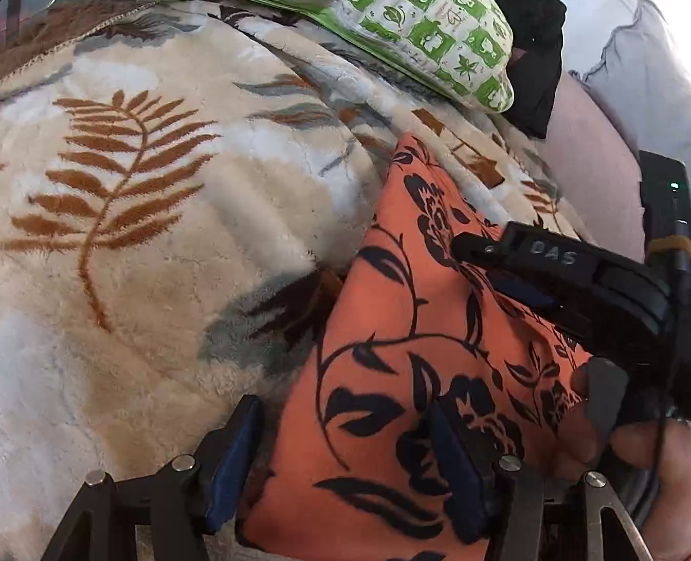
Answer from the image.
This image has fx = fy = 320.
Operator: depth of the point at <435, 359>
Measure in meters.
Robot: 0.126 m
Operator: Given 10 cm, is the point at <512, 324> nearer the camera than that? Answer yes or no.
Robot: No
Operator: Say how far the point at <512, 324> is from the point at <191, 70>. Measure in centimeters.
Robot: 30.1 cm
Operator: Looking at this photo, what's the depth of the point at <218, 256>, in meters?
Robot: 0.130 m
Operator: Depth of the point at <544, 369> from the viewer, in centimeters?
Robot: 17.6 cm
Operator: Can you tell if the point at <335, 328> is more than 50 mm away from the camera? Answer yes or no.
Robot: Yes
